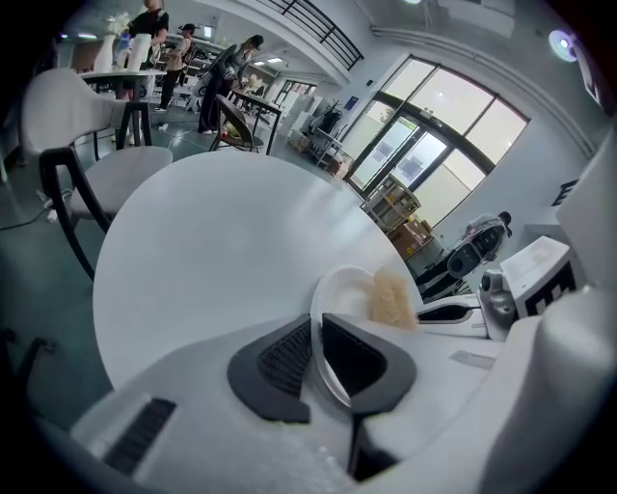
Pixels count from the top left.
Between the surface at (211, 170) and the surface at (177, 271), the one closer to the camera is the surface at (177, 271).
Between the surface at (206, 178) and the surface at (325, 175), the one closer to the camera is the surface at (206, 178).
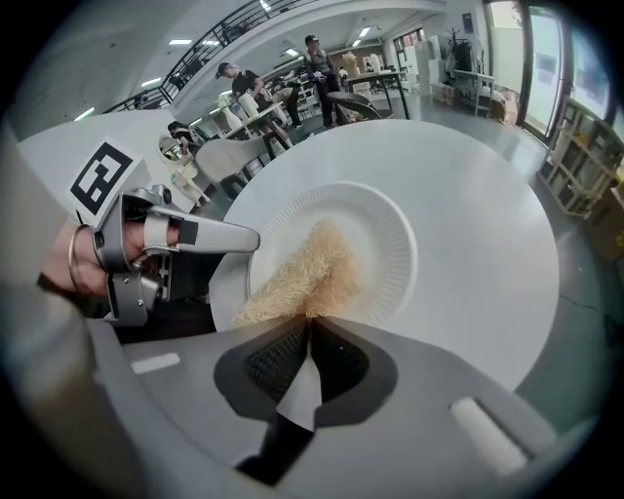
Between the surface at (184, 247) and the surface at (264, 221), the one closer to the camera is the surface at (184, 247).
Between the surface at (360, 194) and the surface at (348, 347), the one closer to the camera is the surface at (348, 347).
